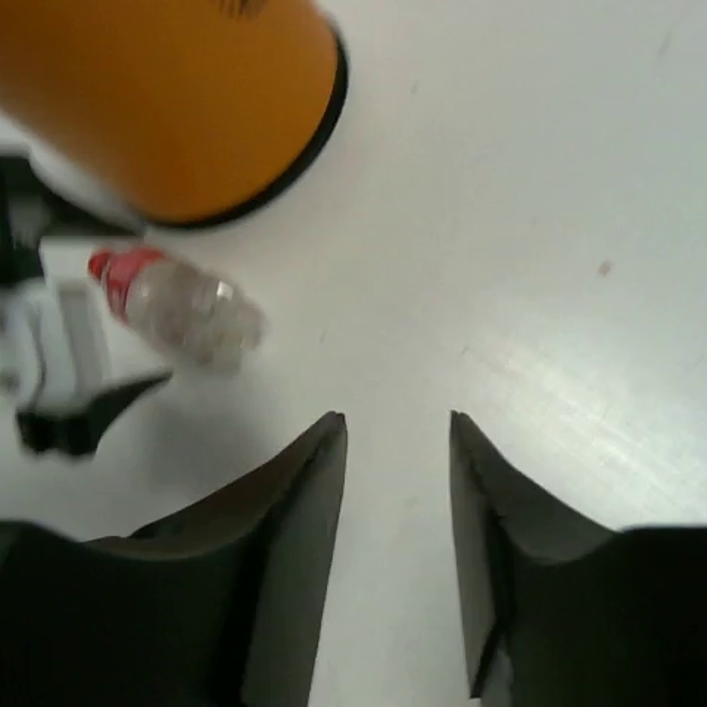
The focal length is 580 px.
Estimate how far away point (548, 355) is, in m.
0.34
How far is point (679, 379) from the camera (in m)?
0.31
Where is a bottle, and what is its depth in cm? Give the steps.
Position in the image: (190, 312)
Opposite edges: (154, 345), (191, 264)
Size in the image = √((191 - 154)² + (345 - 264)²) = 89 px
Physical size ≈ 6.1 cm
Distance from the camera = focal length × physical size / size in the image = 580 × 6.1 / 89 = 39.8 cm
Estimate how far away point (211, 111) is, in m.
0.37
